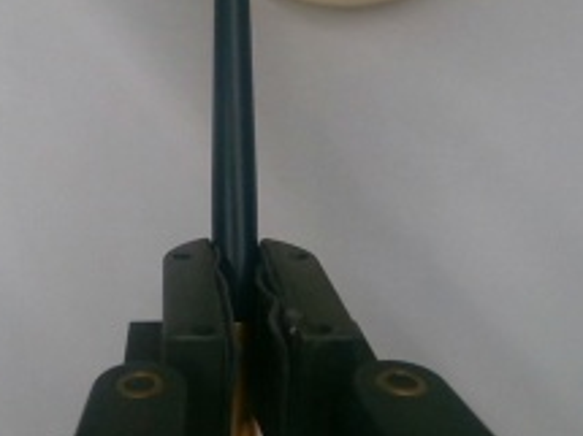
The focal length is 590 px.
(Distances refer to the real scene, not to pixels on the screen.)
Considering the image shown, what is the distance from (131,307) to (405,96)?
0.376 feet

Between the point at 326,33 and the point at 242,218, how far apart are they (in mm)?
137

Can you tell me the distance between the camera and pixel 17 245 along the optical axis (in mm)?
175

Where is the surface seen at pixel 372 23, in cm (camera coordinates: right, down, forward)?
(2.7, -6.7, 21.4)

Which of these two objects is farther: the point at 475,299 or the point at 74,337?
the point at 475,299

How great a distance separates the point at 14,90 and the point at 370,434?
172 mm

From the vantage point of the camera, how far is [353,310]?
0.619 ft

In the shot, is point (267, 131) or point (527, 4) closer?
point (267, 131)

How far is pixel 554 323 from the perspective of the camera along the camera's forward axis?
0.652ft

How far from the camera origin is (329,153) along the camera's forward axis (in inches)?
7.87

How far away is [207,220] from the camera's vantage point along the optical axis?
0.188m

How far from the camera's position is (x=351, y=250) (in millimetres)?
193

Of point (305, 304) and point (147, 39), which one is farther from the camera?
point (147, 39)

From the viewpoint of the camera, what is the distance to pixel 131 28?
19.9cm

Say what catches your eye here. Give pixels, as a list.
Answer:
- pen (234, 104)

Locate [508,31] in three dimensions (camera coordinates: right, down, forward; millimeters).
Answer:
(73, -64, 221)

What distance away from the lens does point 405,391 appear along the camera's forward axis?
2.66 inches

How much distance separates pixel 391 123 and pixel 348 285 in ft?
0.187
